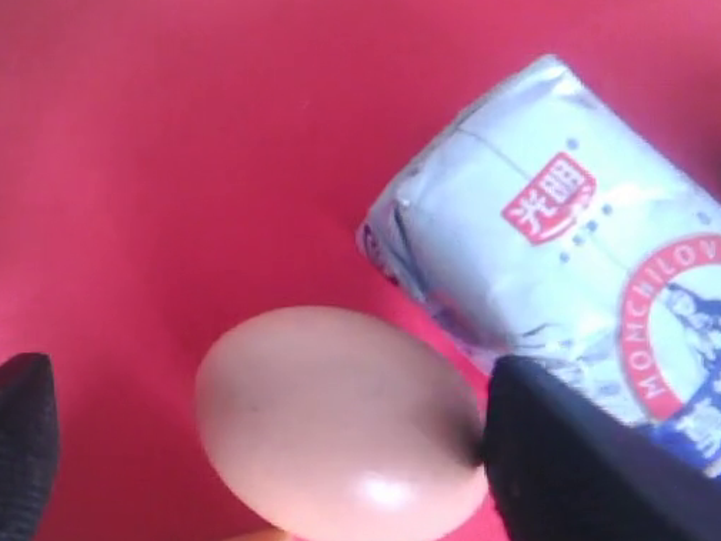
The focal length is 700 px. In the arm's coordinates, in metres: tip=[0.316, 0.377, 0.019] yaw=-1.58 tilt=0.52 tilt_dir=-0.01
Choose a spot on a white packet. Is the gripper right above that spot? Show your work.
White packet: pixel (557, 267)
Going straight down, the gripper lands at: (276, 404)
Error right in the picture ≈ 0.048 m
Error up in the picture ≈ 0.024 m
Picture right, in the arm's axes = (cos(yaw), sin(yaw)) = (cos(-1.58), sin(-1.58)) = (-0.009, -1.000)
Picture up, in the arm's axes = (-sin(yaw), cos(yaw)) = (1.000, -0.009)
Move = error right · picture right + error up · picture up = 0.048 · (-0.009, -1.000) + 0.024 · (1.000, -0.009) = (0.024, -0.048) m
New position = tip + move = (0.316, 0.377) + (0.024, -0.048) = (0.340, 0.329) m
Distance to move = √(0.024² + (-0.048)²) = 0.054 m
Lined up (within 0.02 m)? 0.054 ≥ 0.02, so no
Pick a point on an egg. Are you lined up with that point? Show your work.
Egg: pixel (336, 444)
Going straight down, the gripper lands at: (276, 404)
Error right in the picture ≈ 0.011 m
Error up in the picture ≈ -0.006 m
Picture right, in the arm's axes = (cos(yaw), sin(yaw)) = (cos(-1.58), sin(-1.58)) = (-0.009, -1.000)
Picture up, in the arm's axes = (-sin(yaw), cos(yaw)) = (1.000, -0.009)
Move = error right · picture right + error up · picture up = 0.011 · (-0.009, -1.000) + (-0.006) · (1.000, -0.009) = (-0.006, -0.011) m
New position = tip + move = (0.316, 0.377) + (-0.006, -0.011) = (0.310, 0.366) m
Distance to move = √((-0.006)² + (-0.011)²) = 0.013 m
Lined up (within 0.02 m)? 0.013 < 0.02, so yes
